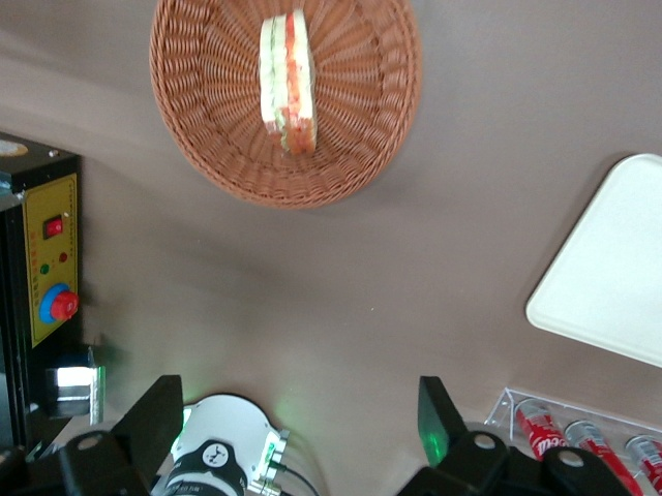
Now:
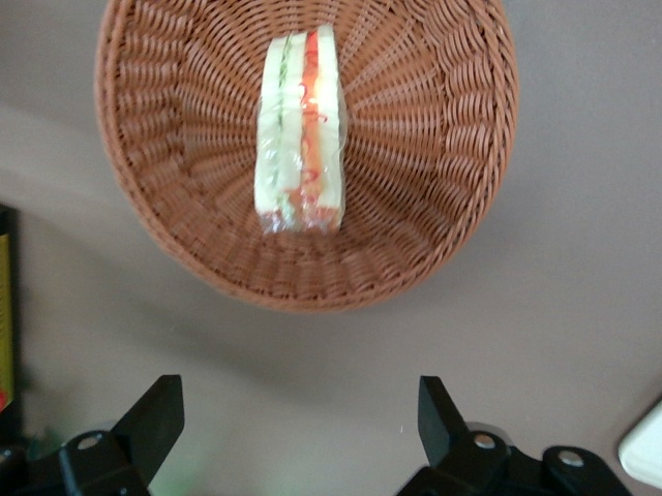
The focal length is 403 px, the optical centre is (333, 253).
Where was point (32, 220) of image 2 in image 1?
[92, 163]
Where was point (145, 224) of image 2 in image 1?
[183, 151]
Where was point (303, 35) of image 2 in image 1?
[284, 16]
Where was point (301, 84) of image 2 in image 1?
[284, 47]
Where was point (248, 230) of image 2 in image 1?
[253, 158]
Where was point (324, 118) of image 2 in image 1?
[300, 67]
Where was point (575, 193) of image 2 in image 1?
[472, 117]
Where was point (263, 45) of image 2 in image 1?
[257, 25]
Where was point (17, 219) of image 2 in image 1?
[81, 163]
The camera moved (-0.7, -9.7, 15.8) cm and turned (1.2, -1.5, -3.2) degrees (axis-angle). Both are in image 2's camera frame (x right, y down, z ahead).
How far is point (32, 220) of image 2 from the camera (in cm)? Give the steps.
In image 1: (92, 163)
Lens distortion: small
With the camera's turn undone = (92, 163) rotated by (-1.2, 1.5, 3.2) degrees = (112, 160)
Disparity in x = 112 - 32 = 80 px
Pixels from centre = 112 - 333 = -221 px
Depth = (focal length × move right - pixels from centre × move ahead) / disparity = (403 × (-0.7) - (-221) × 15.8) / 80 = (-282.1 - (-3491.8)) / 80 = 3209.7 / 80 = 40.1 cm
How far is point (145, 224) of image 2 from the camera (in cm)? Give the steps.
In image 1: (183, 151)
Lens distortion: small
With the camera's turn undone = (183, 151) rotated by (-1.2, 1.5, 3.2) degrees = (201, 153)
Disparity in y = 153 - 224 = -71 px
Pixels from centre = 153 - 253 = -100 px
Depth = (focal length × move down - pixels from centre × move ahead) / disparity = (403 × (-9.7) - (-100) × 15.8) / (-71) = (-3909.1 - (-1580)) / (-71) = -2329.1 / (-71) = 32.8 cm
